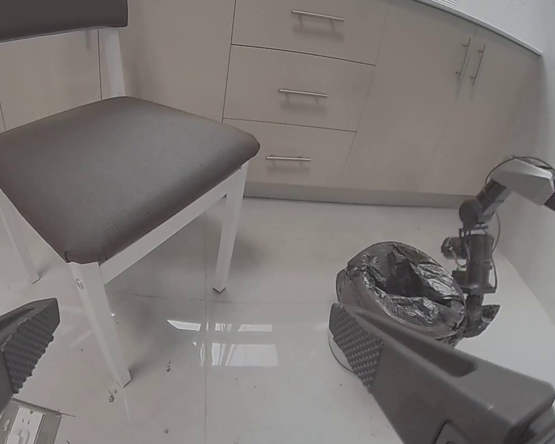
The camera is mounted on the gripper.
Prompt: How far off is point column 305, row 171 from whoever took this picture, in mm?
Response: 1041 millimeters

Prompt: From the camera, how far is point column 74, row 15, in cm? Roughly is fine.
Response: 37 centimeters

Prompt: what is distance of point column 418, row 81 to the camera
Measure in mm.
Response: 896 millimeters

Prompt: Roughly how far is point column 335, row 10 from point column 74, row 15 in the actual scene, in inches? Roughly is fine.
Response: 26 inches

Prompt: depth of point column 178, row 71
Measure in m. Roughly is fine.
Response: 0.71 meters

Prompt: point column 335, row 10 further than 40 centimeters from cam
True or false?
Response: true

